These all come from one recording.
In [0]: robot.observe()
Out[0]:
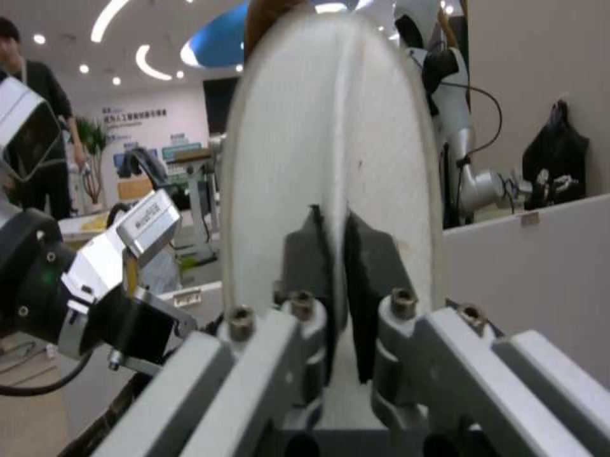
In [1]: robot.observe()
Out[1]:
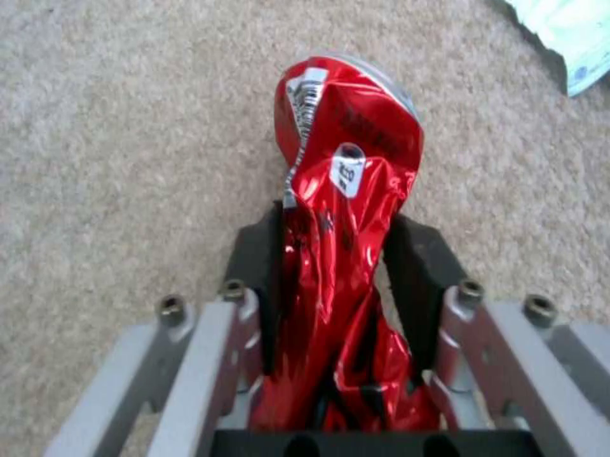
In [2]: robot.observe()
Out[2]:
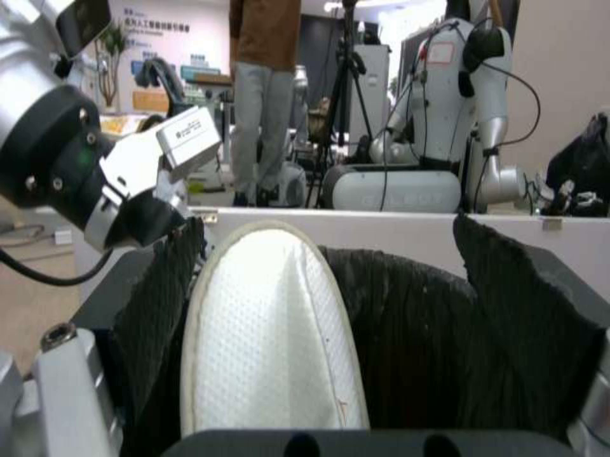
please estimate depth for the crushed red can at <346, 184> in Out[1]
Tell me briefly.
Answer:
Roughly 107 millimeters.
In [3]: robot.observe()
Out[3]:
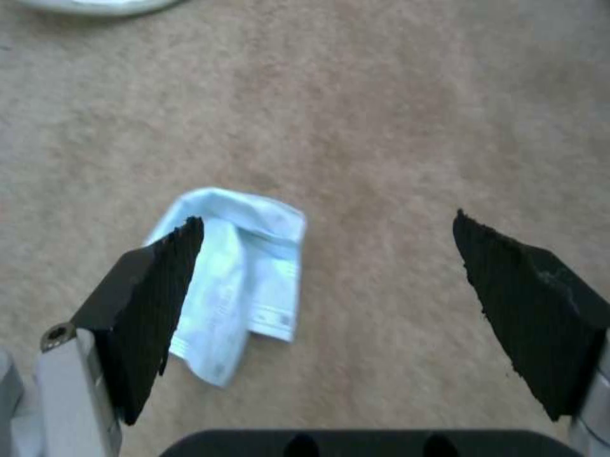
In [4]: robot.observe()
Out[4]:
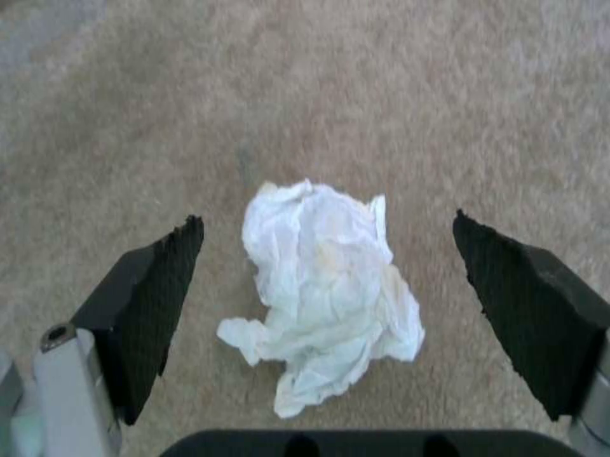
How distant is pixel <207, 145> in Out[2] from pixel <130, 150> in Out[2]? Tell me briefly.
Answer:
I'd say 55 millimeters.
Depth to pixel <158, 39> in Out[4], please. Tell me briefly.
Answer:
About 281 millimeters.
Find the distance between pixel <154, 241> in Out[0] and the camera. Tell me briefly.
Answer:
Somewhere near 247 millimeters.
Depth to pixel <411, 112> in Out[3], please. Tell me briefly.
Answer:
Somewhere near 336 millimeters.
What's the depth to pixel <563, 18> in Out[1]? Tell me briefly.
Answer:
About 183 millimeters.
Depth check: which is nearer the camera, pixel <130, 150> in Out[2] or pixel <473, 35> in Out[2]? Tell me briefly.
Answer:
The nearer one is pixel <130, 150> in Out[2].
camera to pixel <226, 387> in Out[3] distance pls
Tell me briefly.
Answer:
It's 200 millimeters away.
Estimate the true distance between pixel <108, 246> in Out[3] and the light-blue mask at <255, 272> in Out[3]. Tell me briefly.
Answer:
Somewhere around 111 millimeters.
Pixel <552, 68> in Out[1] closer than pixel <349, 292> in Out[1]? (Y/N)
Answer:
N
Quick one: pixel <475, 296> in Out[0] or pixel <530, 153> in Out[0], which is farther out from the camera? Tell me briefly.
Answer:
Pixel <530, 153> in Out[0], by depth.
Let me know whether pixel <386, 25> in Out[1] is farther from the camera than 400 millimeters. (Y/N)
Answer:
N
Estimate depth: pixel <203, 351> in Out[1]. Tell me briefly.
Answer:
The camera is 64 millimeters from pixel <203, 351> in Out[1].
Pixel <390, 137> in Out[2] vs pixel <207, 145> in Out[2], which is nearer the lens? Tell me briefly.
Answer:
Pixel <207, 145> in Out[2], it seems.
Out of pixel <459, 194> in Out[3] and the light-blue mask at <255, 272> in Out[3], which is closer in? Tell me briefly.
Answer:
The light-blue mask at <255, 272> in Out[3].
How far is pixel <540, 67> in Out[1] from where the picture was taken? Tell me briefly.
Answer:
Close to 178 millimeters.
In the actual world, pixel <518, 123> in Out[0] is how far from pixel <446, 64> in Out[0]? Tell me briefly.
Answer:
~840 millimeters
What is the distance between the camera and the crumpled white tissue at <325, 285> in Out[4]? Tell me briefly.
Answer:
Its depth is about 171 millimeters.
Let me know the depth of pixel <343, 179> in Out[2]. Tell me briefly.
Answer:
Roughly 1103 millimeters.
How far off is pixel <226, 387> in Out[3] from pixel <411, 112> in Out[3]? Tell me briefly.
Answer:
Roughly 275 millimeters.
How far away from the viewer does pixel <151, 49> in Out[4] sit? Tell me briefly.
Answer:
Its depth is about 278 millimeters.
